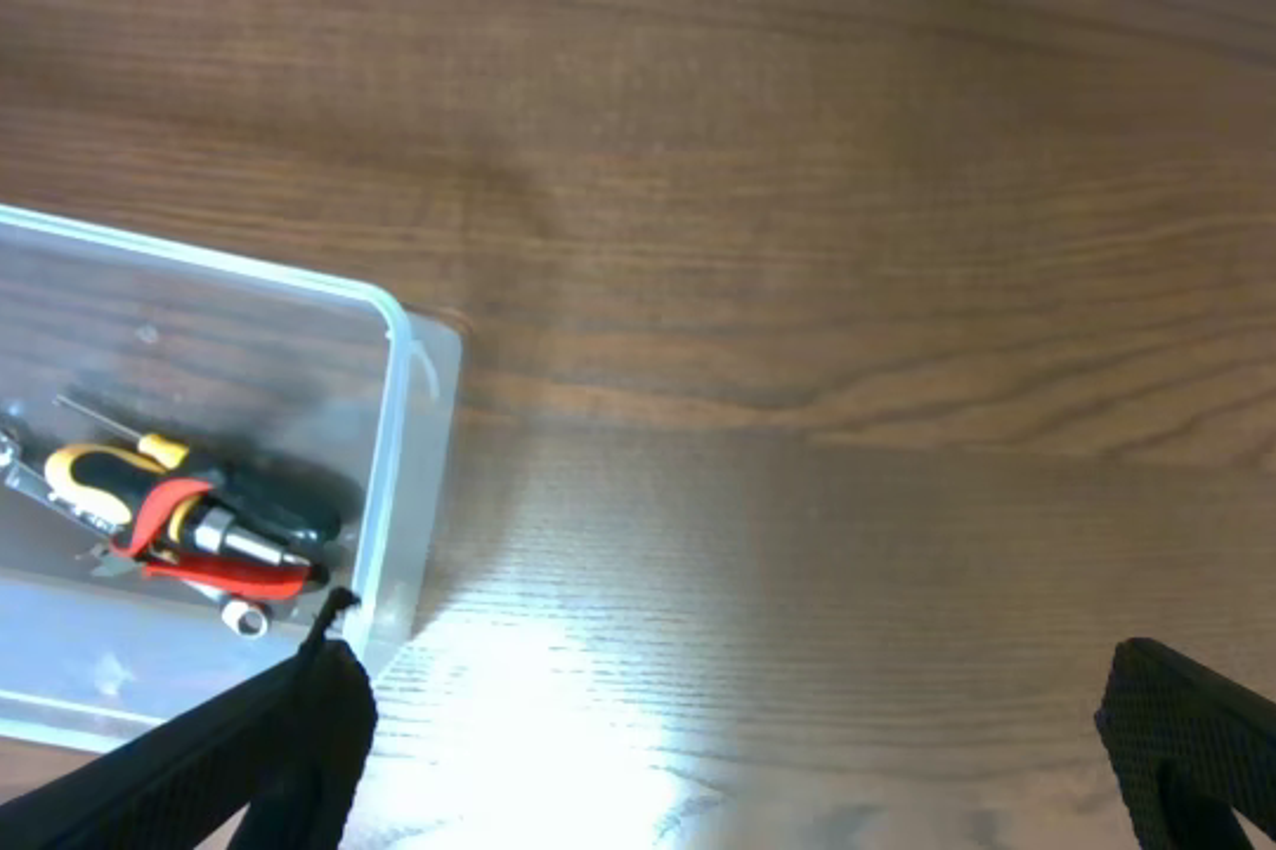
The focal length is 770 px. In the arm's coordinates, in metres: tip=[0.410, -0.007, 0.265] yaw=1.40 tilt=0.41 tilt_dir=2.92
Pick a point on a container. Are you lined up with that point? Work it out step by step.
Container: pixel (251, 355)
Spot straight below the gripper: (718, 481)
Offset right in the picture ≈ -0.225 m
Offset up in the picture ≈ 0.059 m
Picture right, in the arm's axes = (cos(yaw), sin(yaw)) = (cos(1.40), sin(1.40)) = (0.170, 0.985)
Picture up, in the arm's axes = (-sin(yaw), cos(yaw)) = (-0.985, 0.170)
Move = offset right × picture right + offset up × picture up = -0.225 × (0.170, 0.985) + 0.059 × (-0.985, 0.170) = (-0.096, -0.212) m
Target = tip + move = (0.410, -0.007) + (-0.096, -0.212) = (0.314, -0.219) m
Distance to move = √((-0.096)² + (-0.212)²) = 0.233 m
Lined up (within 0.02 m)? 0.233 ≥ 0.02, so no
